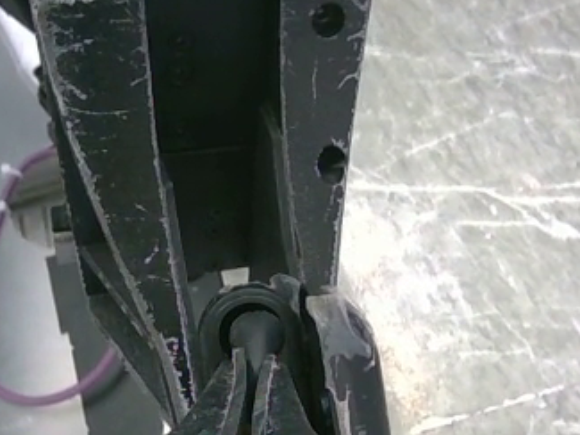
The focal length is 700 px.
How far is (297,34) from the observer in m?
0.158

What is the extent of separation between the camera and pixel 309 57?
16.1 cm

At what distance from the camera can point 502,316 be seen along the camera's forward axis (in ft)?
1.680

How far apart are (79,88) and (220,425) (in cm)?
8.1

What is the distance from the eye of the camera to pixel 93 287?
0.663ft

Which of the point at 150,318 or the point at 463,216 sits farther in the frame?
the point at 463,216

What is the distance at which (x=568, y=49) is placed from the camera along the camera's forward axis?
0.619 meters

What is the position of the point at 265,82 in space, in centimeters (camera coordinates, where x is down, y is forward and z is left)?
(-3.2, 17.4, 0.6)

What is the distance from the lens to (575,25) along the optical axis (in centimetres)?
63.0

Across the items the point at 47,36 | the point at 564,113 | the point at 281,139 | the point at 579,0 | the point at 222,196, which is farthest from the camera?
the point at 579,0

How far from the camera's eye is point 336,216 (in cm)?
17.2

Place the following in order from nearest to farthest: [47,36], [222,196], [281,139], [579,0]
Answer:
[47,36] → [281,139] → [222,196] → [579,0]

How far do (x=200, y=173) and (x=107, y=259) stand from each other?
34 mm

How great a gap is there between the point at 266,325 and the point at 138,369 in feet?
0.159

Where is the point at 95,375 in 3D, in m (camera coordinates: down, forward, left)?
(0.112, 0.486, 0.138)

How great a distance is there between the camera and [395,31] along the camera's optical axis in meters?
0.633

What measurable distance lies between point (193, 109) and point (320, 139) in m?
0.033

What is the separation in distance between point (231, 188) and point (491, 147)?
1.390 feet

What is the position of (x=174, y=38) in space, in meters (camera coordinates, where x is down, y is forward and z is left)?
(-0.040, 0.163, 0.026)

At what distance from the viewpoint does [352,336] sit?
14.3 cm

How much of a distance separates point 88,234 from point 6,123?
455 millimetres

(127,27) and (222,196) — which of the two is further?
(222,196)

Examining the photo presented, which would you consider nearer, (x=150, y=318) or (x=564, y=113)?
(x=150, y=318)
